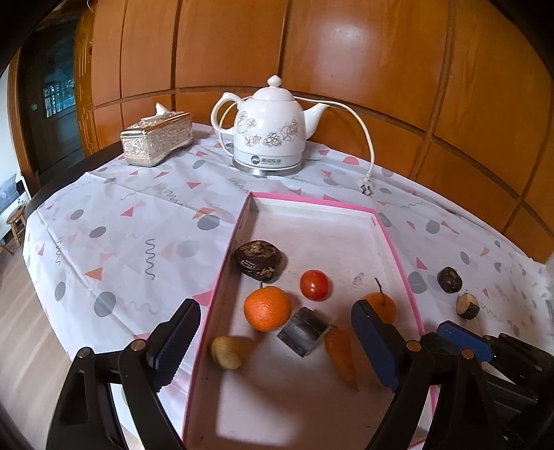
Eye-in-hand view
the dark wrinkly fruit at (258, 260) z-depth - 203 mm.
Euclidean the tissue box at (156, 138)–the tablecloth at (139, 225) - 253 mm.
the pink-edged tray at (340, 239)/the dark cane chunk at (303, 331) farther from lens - The pink-edged tray.
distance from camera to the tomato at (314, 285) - 190 mm.
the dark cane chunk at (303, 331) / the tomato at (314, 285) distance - 55 mm.
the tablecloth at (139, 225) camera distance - 264 mm.
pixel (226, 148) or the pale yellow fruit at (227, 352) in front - The pale yellow fruit at (227, 352).
